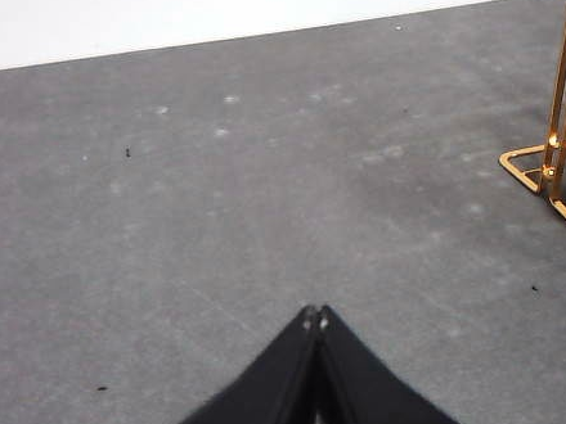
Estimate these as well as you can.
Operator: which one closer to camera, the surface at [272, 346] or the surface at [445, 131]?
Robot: the surface at [272, 346]
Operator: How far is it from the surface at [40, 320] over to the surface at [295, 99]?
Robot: 30.5 cm
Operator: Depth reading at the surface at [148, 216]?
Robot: 39.6 cm
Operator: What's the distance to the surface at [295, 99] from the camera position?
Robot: 53.8 cm
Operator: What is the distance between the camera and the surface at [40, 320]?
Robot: 31.9 cm
